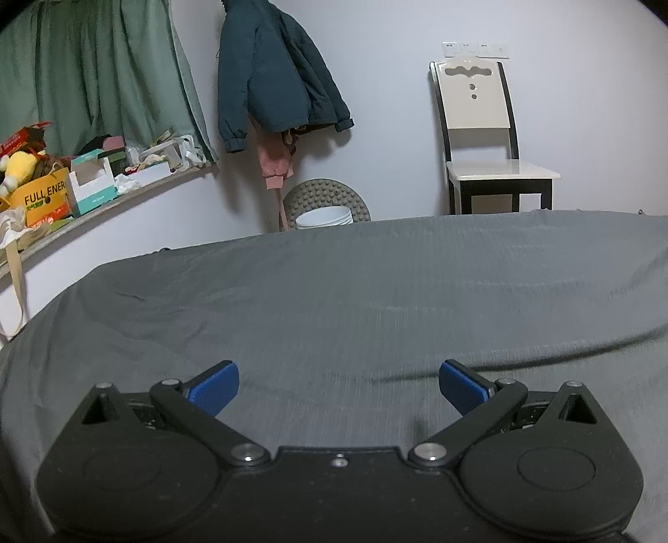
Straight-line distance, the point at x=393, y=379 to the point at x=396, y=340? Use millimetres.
41 millimetres
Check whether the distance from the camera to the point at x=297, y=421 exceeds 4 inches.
Yes
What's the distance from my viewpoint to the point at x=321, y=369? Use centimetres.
23.7 centimetres
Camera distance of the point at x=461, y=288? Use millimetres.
290 millimetres
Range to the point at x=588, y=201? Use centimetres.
119.6 centimetres
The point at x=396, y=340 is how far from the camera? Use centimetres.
24.7 centimetres
